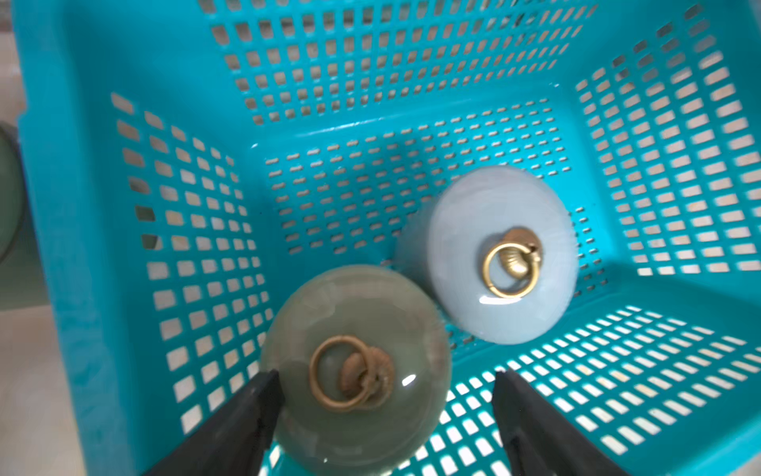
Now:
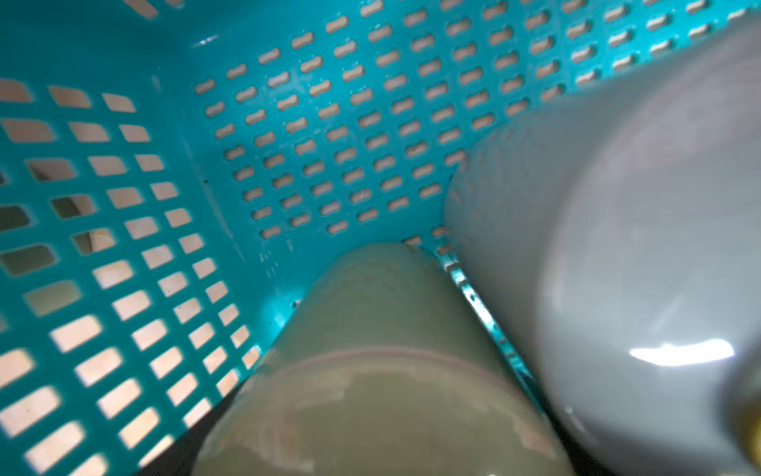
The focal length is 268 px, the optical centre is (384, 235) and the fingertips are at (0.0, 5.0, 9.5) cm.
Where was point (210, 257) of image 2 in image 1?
[258, 256]
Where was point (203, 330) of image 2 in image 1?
[239, 301]
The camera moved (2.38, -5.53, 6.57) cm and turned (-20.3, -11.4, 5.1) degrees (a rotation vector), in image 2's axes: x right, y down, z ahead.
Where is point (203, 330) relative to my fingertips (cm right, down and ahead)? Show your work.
Match in image 1: (239, 301)
Lens distortion: small
Without the rotation = (239, 301) rotated by (20.3, 11.4, -5.1) degrees = (307, 212)
Shift in y = 212 - 330 = -118 px
Pixels from centre = 212 - 235 = -23 px
Depth = (focal length * move down - pixels from centre * move ahead) / shift = (268 * (-5.53) - (-23) * 6.57) / (-118) = (-1482.04 - (-151.11)) / (-118) = -1330.93 / (-118) = 11.3 cm
Right of the camera ≈ -7.7 cm
Down from the camera ≈ 3.8 cm
Offset = (right, down, depth) - fingertips = (-7.7, 3.8, 11.3) - (0.0, 5.0, 9.5) = (-7.7, -1.2, 1.8) cm
If I closed now, would that point be between the fingertips? no
